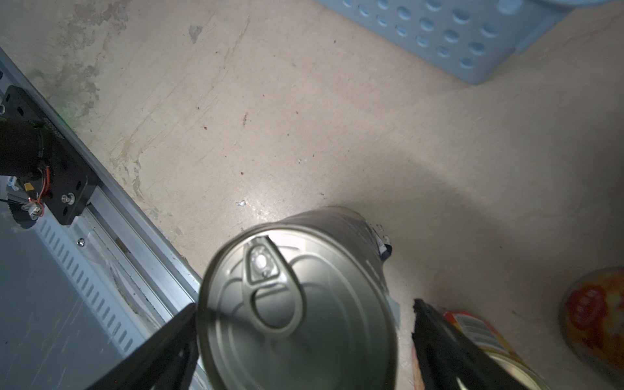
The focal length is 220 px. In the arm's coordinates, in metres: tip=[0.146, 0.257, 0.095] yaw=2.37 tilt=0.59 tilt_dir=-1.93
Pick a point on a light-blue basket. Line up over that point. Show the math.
Light-blue basket: at (464, 35)
Spot straight below the gripper: (309, 317)
Error right in the image ≈ 0.077 m
Error up in the image ≈ 0.131 m
Image right, in the arm's axes = (cos(yaw), sin(yaw)) = (cos(2.37), sin(2.37)) = (-0.717, 0.697)
Image up, in the arm's axes = (-sin(yaw), cos(yaw)) = (-0.697, -0.717)
Move = error right × image right + error up × image up = 0.077 × (-0.717, 0.697) + 0.131 × (-0.697, -0.717) = (-0.147, -0.040) m
Target = tip + move = (0.146, 0.257) + (-0.147, -0.040) = (-0.001, 0.217) m
Length of the move = √((-0.147)² + (-0.040)²) = 0.152 m
Lined up before moving (within 0.02 m)? 0.152 ≥ 0.02, so no
